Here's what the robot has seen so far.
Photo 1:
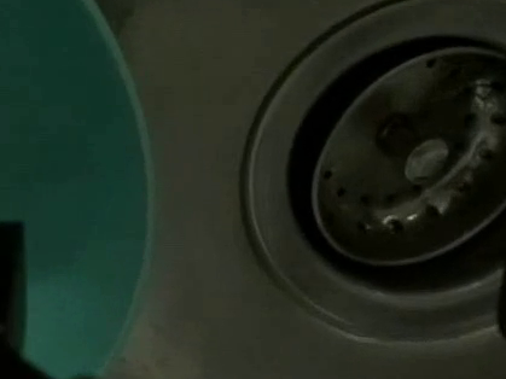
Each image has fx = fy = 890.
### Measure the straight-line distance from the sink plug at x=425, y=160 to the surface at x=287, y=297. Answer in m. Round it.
~0.06 m

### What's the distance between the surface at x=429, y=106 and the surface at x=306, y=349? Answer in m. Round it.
~0.09 m

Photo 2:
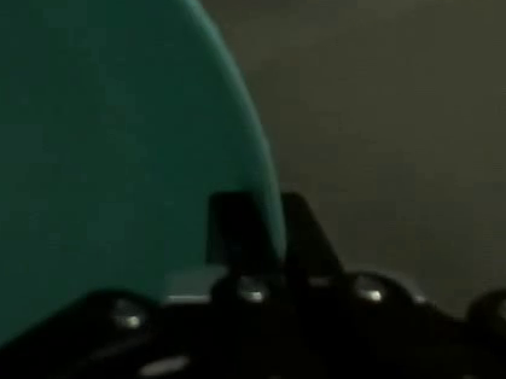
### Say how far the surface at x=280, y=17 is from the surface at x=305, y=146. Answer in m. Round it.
~0.05 m

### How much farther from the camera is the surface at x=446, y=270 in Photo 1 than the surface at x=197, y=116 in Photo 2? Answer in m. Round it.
0.13 m

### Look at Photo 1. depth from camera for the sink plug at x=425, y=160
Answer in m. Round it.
~0.30 m

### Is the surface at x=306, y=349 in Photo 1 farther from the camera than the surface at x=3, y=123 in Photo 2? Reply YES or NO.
YES

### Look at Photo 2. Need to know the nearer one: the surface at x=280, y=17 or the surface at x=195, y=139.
The surface at x=195, y=139

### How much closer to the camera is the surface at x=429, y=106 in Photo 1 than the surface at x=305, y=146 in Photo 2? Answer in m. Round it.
0.06 m

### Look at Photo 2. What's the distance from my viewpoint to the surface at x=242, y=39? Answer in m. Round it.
~0.33 m

